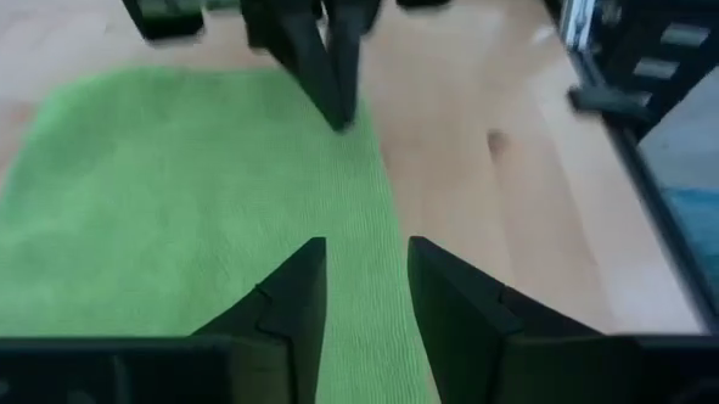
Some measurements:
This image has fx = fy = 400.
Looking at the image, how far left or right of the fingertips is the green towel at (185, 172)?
0.096 m left.
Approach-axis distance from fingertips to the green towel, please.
0.120 m.
